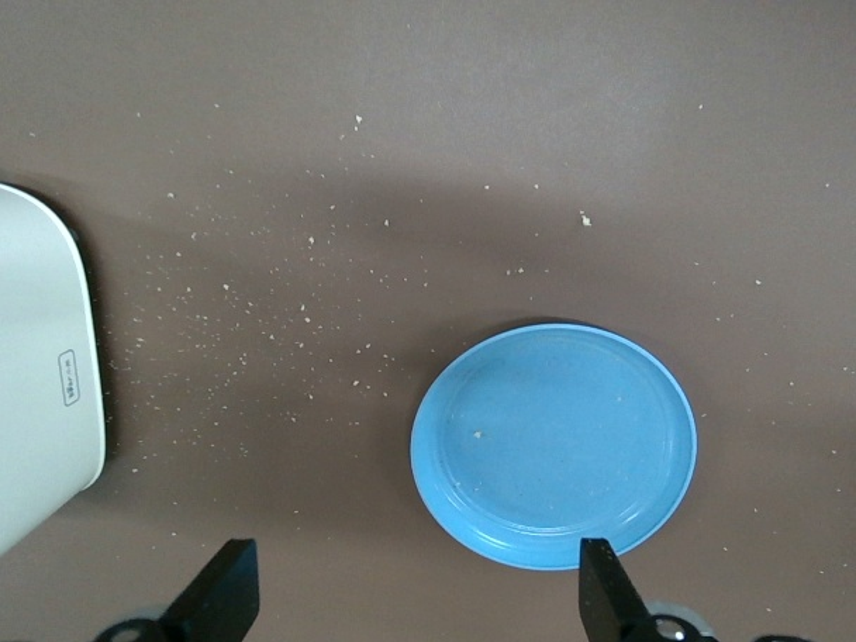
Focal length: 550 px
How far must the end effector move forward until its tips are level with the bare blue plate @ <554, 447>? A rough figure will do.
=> 23 cm
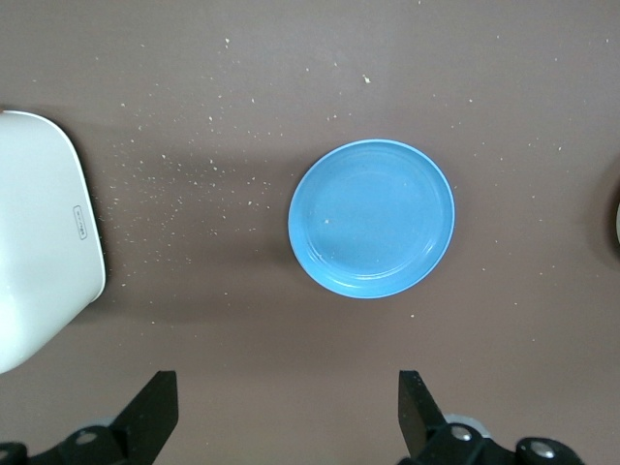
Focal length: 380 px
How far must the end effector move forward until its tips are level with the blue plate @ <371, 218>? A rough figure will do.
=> 30 cm
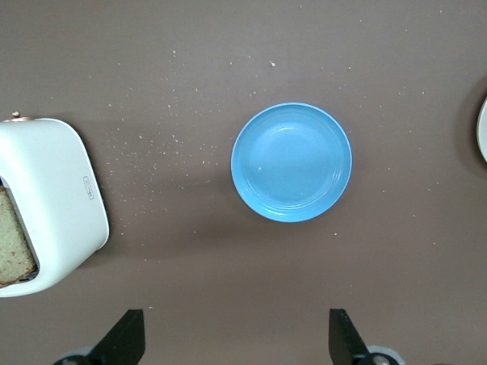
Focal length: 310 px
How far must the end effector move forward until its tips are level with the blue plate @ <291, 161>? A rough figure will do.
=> 37 cm
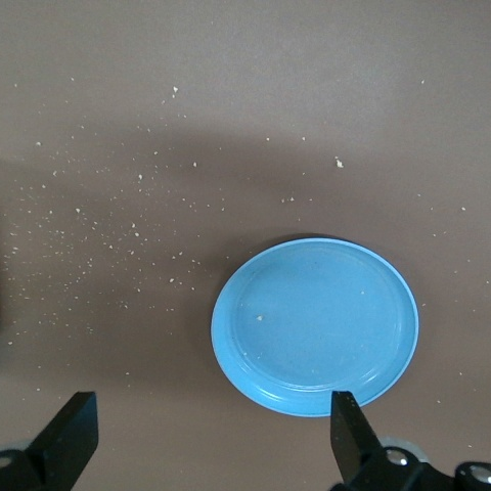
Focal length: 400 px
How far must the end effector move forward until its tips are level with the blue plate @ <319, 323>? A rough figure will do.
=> 23 cm
